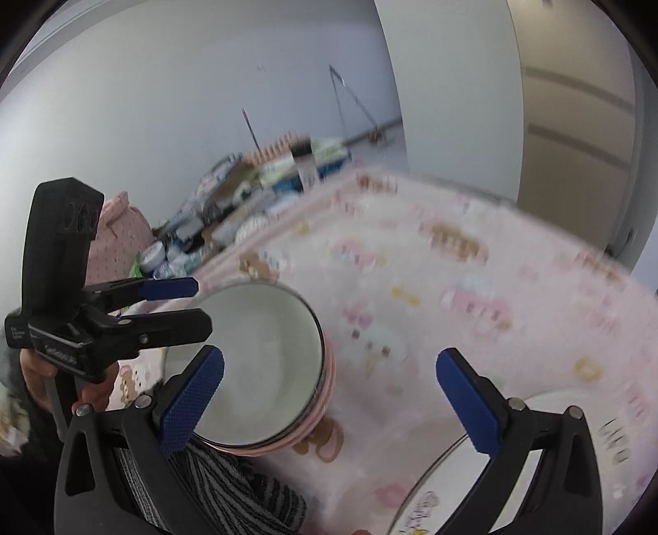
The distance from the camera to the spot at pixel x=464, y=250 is 278mm.
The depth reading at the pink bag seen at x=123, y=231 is 374mm.
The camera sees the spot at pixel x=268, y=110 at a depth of 2064mm.
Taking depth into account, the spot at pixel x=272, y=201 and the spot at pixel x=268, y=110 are 2260mm apart.
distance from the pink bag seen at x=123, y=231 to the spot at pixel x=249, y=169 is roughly 291mm
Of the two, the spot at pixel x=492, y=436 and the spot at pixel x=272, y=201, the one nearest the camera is the spot at pixel x=492, y=436.
